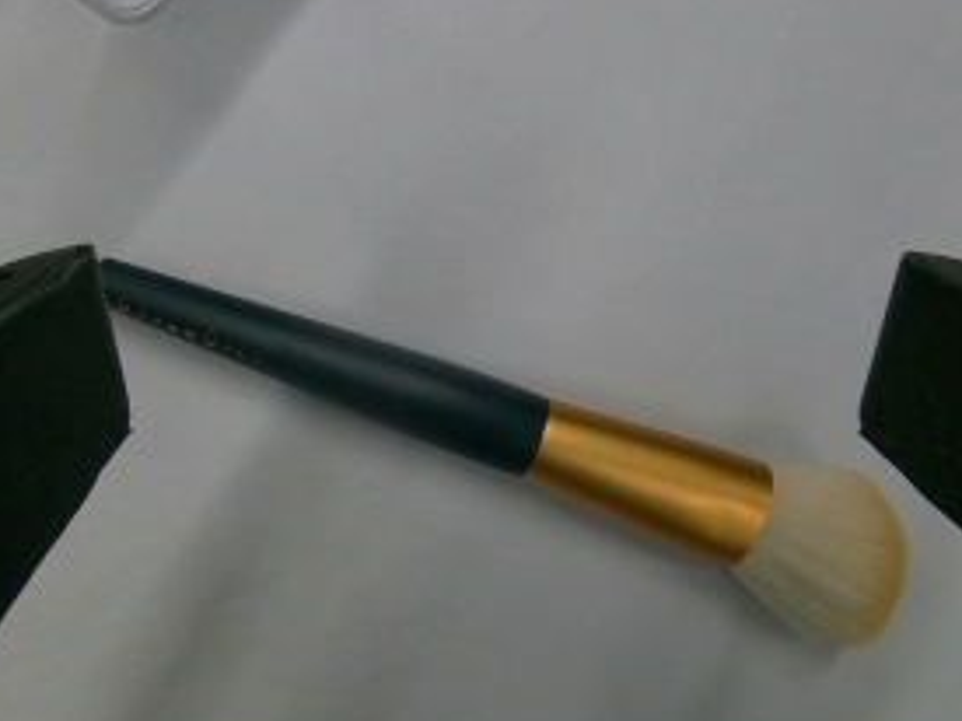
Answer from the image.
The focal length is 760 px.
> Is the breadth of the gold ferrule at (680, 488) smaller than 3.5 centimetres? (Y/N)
Y.
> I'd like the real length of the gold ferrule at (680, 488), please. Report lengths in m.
I'd say 0.045 metres.
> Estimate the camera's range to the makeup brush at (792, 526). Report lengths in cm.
That's 14.4 centimetres.
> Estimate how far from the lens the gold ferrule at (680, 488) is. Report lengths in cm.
Estimated at 14.6 centimetres.
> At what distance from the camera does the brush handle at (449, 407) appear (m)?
The camera is 0.146 metres from the brush handle at (449, 407).
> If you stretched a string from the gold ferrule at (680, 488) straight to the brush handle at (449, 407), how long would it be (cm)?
It's about 4.7 centimetres.
